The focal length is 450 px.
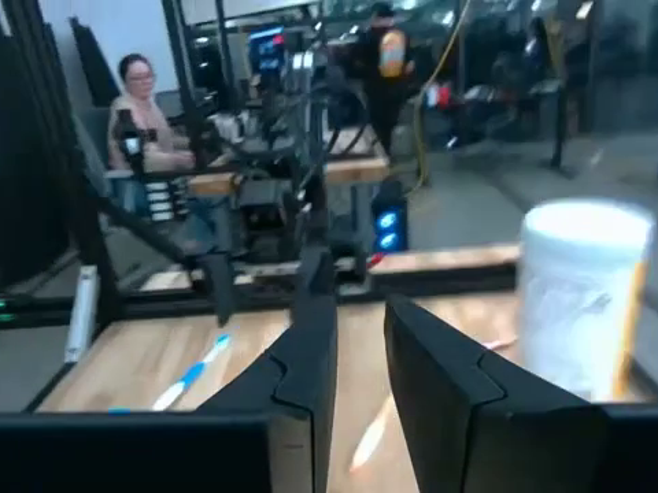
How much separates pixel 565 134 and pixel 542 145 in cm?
22.4

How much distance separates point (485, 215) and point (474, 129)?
145.4 cm

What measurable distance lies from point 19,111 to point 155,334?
320.8 cm

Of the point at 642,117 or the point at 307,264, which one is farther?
the point at 642,117

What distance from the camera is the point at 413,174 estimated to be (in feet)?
13.320

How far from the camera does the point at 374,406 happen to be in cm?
51.8

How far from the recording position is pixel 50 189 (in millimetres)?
3321

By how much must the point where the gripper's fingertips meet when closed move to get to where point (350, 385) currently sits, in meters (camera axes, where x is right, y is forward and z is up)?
(0.017, 0.445, -0.155)

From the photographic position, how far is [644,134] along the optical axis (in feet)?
15.666

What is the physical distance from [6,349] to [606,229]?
8.834ft

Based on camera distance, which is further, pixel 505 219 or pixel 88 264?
pixel 505 219

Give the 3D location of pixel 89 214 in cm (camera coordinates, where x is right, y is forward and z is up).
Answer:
(-37.2, 68.7, 5.0)

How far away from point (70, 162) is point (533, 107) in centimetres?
446.4

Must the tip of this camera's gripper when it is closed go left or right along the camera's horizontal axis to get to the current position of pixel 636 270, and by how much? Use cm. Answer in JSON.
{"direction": "right", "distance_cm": 26.2}

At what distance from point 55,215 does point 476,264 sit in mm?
3533

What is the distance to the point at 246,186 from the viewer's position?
44.3 cm

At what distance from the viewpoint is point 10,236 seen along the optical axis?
9.443 ft

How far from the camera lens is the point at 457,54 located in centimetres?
423.4

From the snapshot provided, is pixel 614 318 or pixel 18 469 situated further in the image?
pixel 614 318

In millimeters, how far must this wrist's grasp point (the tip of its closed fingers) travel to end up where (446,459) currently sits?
43

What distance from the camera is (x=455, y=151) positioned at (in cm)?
443.8

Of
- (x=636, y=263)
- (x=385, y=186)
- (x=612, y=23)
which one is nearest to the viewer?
(x=636, y=263)

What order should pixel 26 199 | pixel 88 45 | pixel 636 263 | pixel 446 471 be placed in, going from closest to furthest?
pixel 446 471, pixel 636 263, pixel 26 199, pixel 88 45

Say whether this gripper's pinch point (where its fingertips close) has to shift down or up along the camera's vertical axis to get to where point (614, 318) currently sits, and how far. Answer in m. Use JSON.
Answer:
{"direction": "down", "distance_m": 0.048}

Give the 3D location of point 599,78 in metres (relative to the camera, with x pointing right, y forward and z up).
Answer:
(2.633, 4.311, 1.634)

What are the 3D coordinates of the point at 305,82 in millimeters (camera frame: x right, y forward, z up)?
(-34, 625, 231)

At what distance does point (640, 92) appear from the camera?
4342 mm
